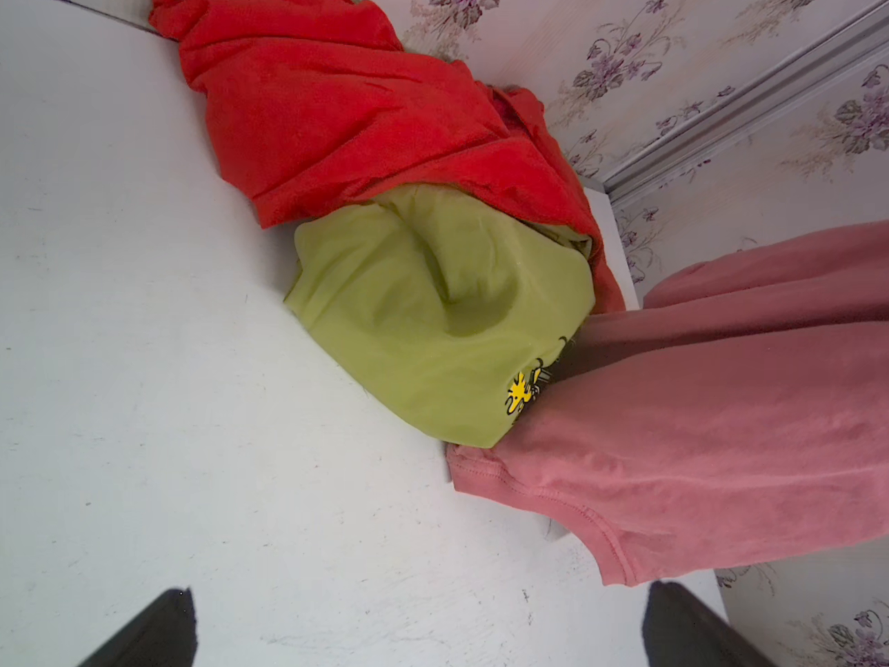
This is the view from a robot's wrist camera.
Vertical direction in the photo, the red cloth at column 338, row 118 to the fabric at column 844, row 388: down.
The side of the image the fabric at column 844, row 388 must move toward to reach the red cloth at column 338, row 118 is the left.
